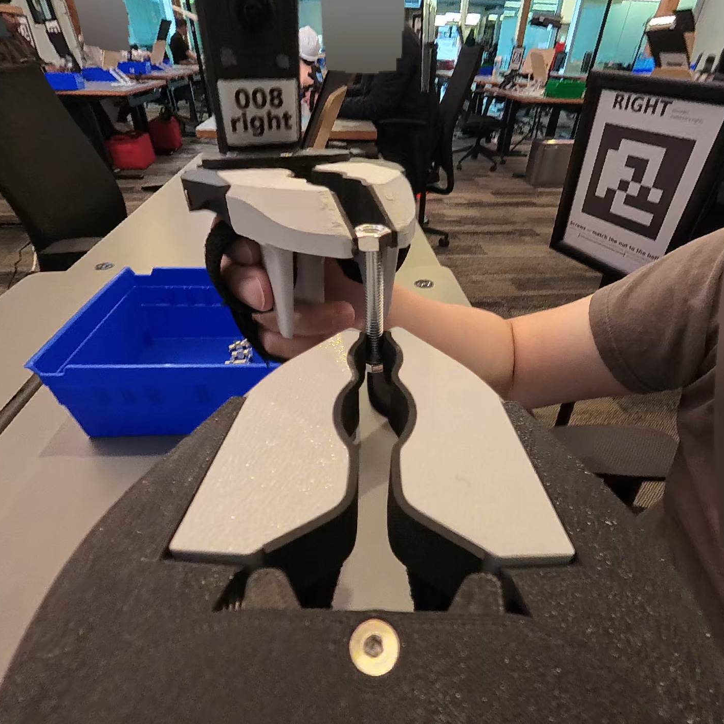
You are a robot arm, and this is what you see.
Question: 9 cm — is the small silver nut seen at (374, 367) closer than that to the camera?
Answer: No.

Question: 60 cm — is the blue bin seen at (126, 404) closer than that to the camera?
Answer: Yes.

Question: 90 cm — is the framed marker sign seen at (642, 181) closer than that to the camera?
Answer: Yes.

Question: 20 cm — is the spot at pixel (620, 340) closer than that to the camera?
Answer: No.

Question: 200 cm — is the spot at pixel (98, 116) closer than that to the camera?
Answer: No.

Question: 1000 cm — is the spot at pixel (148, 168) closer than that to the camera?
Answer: Yes.

